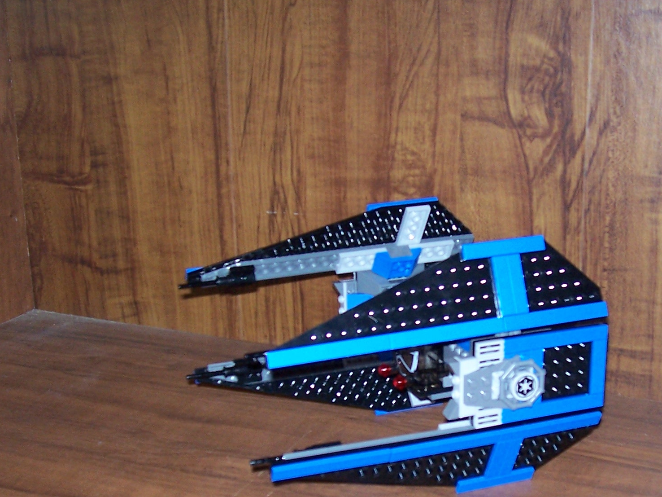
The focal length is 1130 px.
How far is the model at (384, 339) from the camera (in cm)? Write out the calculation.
Edge pixels: (186, 376), (604, 376)
Physical span ≈ 24.5 cm
Span in the image = 604 − 186 = 418 px
Depth = focal length × physical span ÷ span in the image = 1130 × 24.5 ÷ 418 = 66.2 cm
